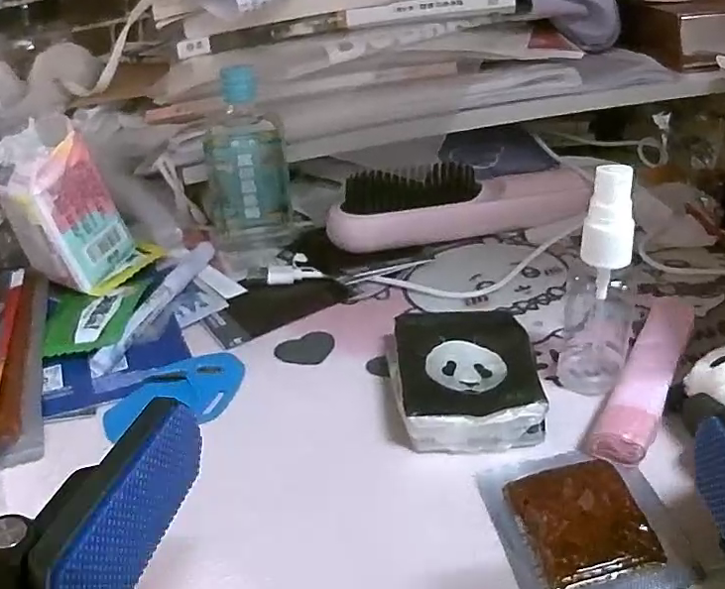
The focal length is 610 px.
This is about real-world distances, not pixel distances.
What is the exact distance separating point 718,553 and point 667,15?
39.0 cm

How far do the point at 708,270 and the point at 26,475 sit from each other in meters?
0.368

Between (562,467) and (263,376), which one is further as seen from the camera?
(263,376)

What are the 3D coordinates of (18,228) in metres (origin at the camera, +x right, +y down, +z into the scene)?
(-0.207, -0.034, 0.323)

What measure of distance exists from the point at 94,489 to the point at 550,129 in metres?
0.448

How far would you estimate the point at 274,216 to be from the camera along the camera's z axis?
0.387 metres

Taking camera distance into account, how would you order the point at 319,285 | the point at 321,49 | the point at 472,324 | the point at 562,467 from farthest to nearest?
the point at 321,49
the point at 319,285
the point at 472,324
the point at 562,467

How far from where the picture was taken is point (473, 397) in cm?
22.9

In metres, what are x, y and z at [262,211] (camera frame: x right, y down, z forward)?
(-0.064, -0.052, 0.383)

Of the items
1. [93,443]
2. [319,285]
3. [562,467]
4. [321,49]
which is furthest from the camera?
[321,49]

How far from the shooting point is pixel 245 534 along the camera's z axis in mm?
200

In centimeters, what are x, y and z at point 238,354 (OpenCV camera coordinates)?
(-6.0, 2.9, 29.2)

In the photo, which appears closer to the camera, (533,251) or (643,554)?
(643,554)

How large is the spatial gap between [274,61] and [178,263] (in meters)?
0.154

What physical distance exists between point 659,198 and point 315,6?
284 millimetres

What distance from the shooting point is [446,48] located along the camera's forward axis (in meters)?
0.396

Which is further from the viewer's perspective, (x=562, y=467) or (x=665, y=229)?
(x=665, y=229)

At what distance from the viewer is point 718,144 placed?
395 mm

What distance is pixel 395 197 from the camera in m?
0.358

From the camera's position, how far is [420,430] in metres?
0.224

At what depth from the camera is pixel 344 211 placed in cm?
36.2

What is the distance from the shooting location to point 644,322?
0.951 feet

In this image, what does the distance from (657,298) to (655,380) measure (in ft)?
0.270
